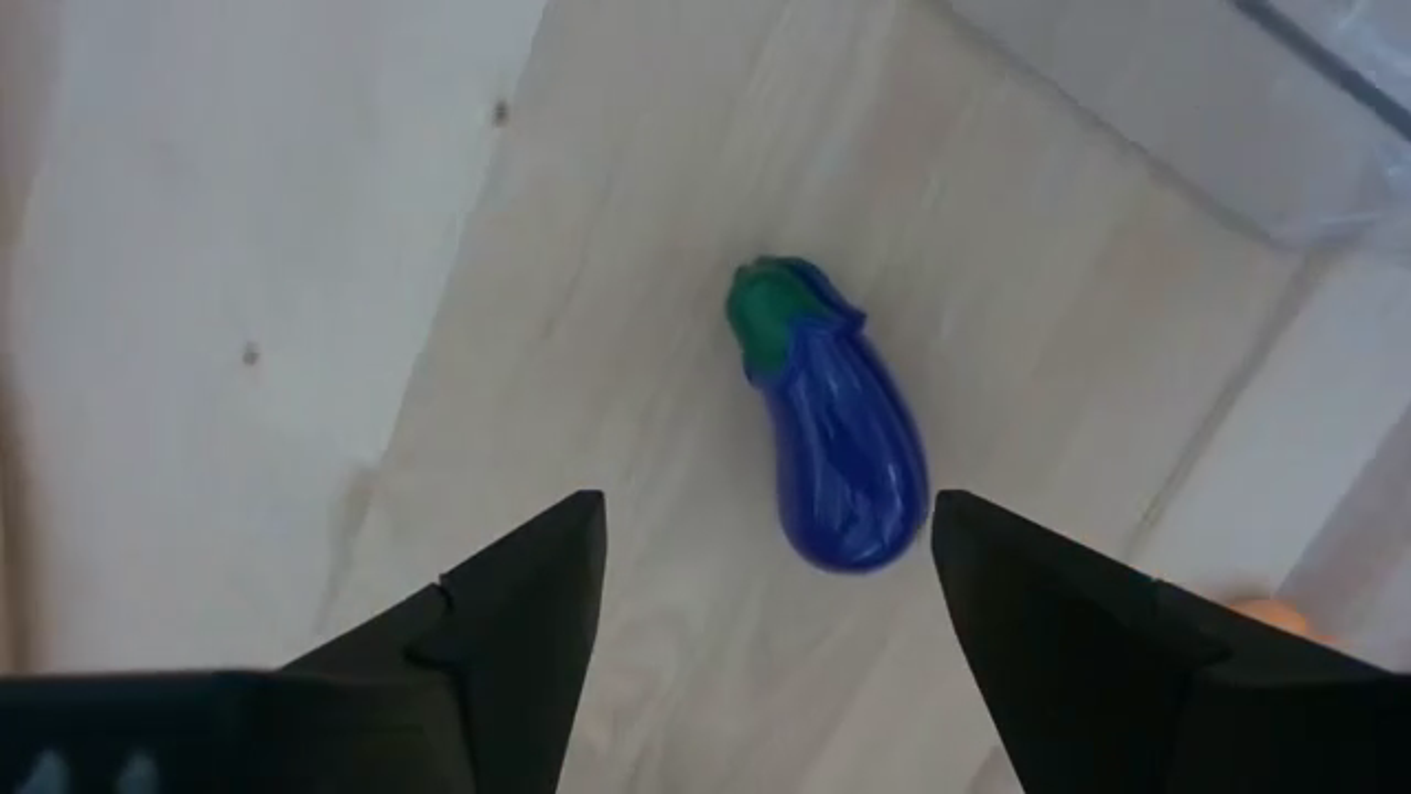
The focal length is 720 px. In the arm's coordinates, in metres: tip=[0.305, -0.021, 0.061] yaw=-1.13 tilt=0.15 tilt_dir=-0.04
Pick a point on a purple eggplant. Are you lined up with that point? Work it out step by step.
Purple eggplant: at (834, 442)
Spot straight below the gripper: (733, 417)
Offset right in the image ≈ 0.021 m
Offset up in the image ≈ 0.000 m
Image right, in the arm's axes = (cos(yaw), sin(yaw)) = (cos(-1.13), sin(-1.13)) = (0.427, -0.904)
Image up, in the arm's axes = (-sin(yaw), cos(yaw)) = (0.904, 0.427)
Move = offset right × image right + offset up × image up = 0.021 × (0.427, -0.904) + 0.000 × (0.904, 0.427) = (0.009, -0.019) m
New position = tip + move = (0.305, -0.021) + (0.009, -0.019) = (0.314, -0.040) m
Distance to move = √(0.009² + (-0.019)²) = 0.021 m
Lined up (within 0.02 m)? 0.021 ≥ 0.02, so no
